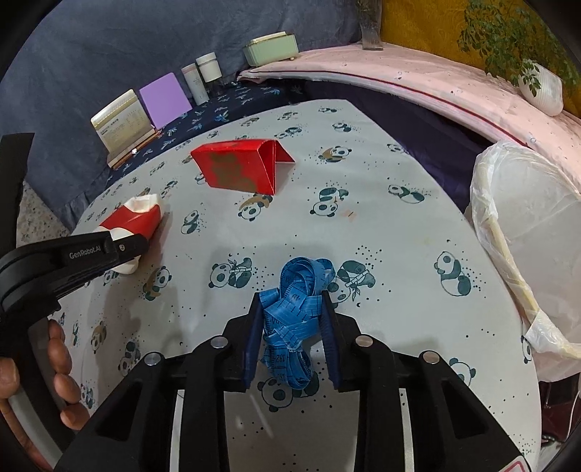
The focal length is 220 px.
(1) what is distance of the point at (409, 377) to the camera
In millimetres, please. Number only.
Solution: 62
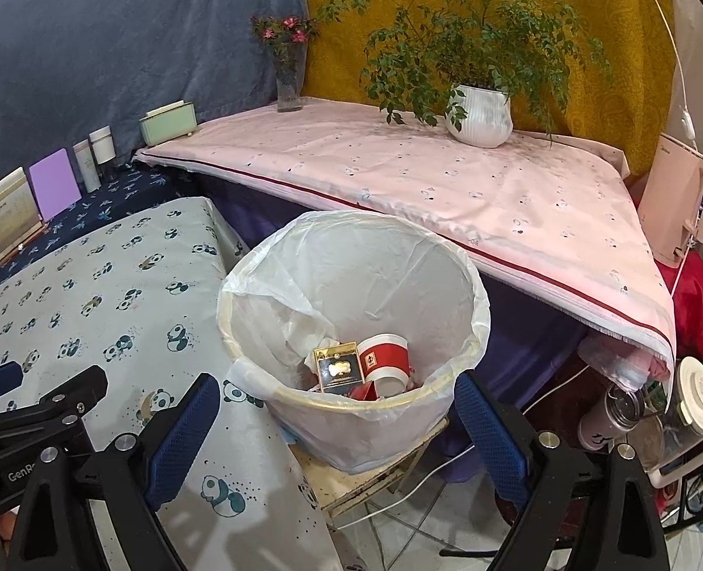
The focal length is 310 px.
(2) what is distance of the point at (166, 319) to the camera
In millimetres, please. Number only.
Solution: 264
